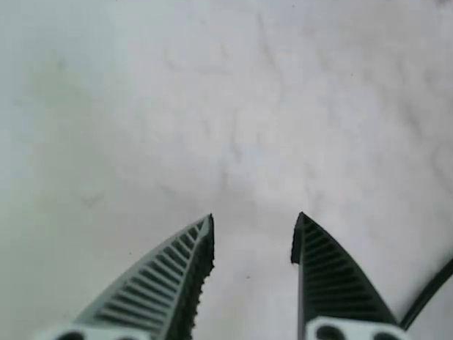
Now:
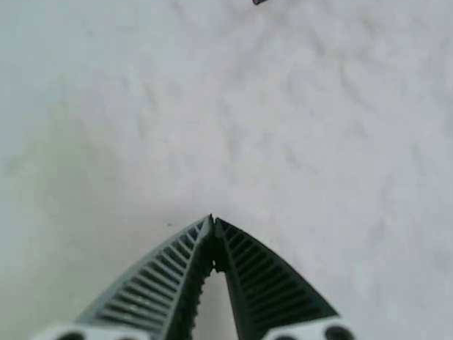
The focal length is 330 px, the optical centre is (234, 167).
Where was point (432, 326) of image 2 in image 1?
out of view
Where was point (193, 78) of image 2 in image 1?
[280, 125]
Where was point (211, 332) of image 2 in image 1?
out of view
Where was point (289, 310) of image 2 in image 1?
on the gripper
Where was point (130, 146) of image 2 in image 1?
[209, 185]
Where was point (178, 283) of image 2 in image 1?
on the gripper
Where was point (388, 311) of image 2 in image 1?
out of view
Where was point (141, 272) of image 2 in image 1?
on the gripper
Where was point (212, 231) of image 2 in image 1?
on the gripper
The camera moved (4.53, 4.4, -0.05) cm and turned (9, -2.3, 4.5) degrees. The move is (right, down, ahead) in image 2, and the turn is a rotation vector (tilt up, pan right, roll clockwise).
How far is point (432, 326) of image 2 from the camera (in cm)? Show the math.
In image 1: out of view, so can't triangulate
Estimated depth ≈ 12.1 cm
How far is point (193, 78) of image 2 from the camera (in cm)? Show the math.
In image 1: (280, 125)
Lens distortion: small
Corrected for the turn = (280, 125) rotated by (-9, 2.3, -4.5) degrees = (292, 173)
Parallax in x = 292 - 193 = 99 px
Pixels from centre = 292 - 234 = 58 px
Depth = (focal length · move right - pixels from centre · move ahead) / parallax = (330 · 4.53 - 58 · (-0.05)) / 99 = (1494.9 - (-2.9)) / 99 = 1497.8 / 99 = 15.1 cm
